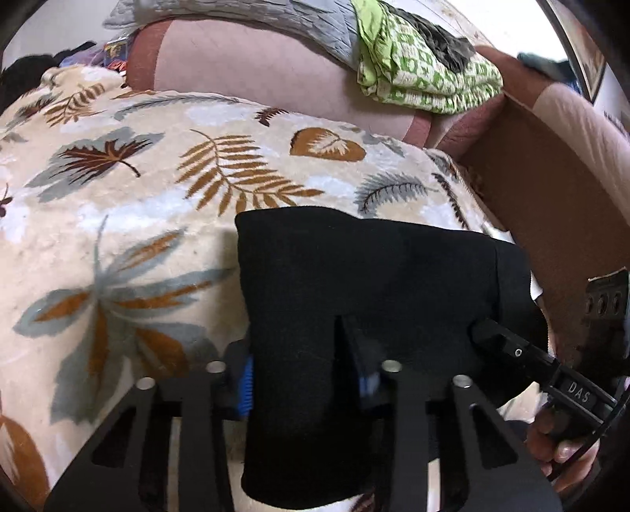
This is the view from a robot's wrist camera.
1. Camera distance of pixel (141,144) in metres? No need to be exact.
0.21
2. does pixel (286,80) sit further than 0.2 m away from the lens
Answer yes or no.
Yes.
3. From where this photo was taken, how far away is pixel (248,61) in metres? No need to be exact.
0.36
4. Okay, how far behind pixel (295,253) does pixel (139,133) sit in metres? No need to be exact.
0.08
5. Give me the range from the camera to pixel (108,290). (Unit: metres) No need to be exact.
0.12
